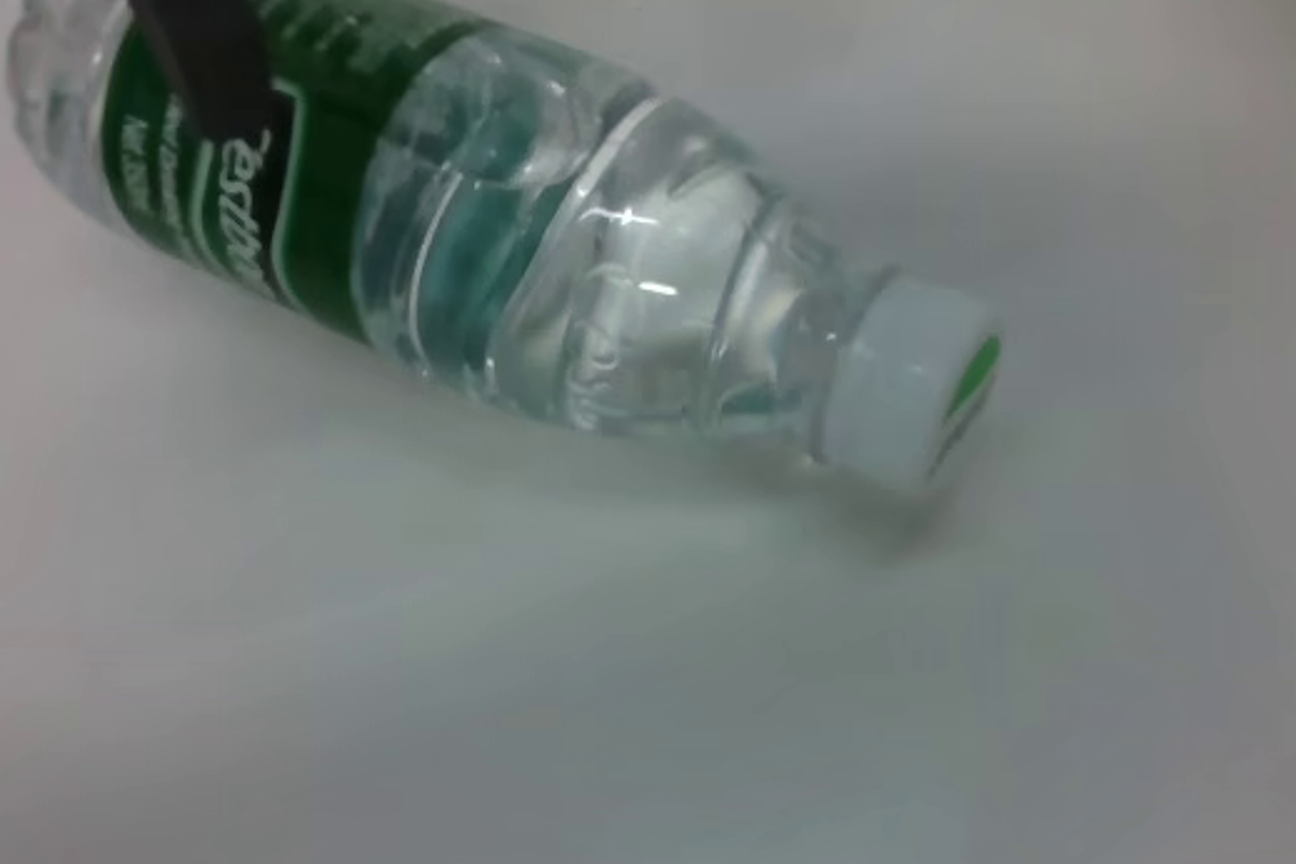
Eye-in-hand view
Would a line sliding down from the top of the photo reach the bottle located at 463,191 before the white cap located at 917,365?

yes

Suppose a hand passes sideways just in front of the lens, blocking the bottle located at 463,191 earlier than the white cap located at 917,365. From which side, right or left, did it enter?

left

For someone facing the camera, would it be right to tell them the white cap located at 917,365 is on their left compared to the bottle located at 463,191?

yes

